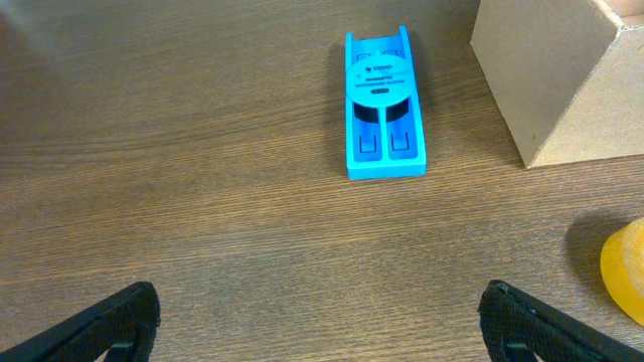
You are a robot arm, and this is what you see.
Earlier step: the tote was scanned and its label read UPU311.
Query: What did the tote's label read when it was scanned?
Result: UPU311
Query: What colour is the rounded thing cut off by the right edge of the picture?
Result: Yellow
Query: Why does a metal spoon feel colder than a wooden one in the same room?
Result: Metal conducts heat away from your hand faster than wood does.
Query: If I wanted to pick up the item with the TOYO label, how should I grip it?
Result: Gently, by its two long sides
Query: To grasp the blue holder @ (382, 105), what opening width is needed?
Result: 5.2 cm
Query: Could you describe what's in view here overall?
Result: A wooden surface with visible grain holds a small blue plastic item near the top. On the right there is the corner of a pale cardboard-like box and part of a rounded yellow object. Two dark gripper tips show at the bottom corners.
